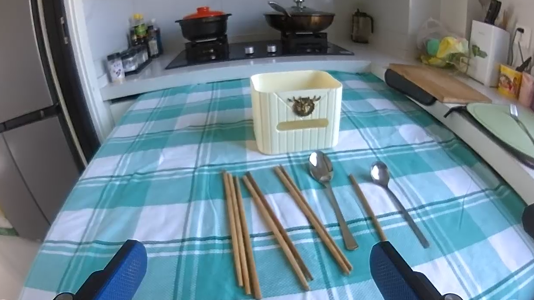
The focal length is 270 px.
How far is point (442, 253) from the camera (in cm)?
28.4
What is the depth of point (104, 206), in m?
0.408
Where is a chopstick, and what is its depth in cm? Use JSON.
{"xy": [284, 176], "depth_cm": 44.2}
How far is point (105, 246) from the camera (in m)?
0.337
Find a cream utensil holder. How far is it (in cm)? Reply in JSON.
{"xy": [296, 107], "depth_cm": 45.4}
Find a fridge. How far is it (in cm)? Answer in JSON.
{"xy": [43, 133], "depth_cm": 85.1}
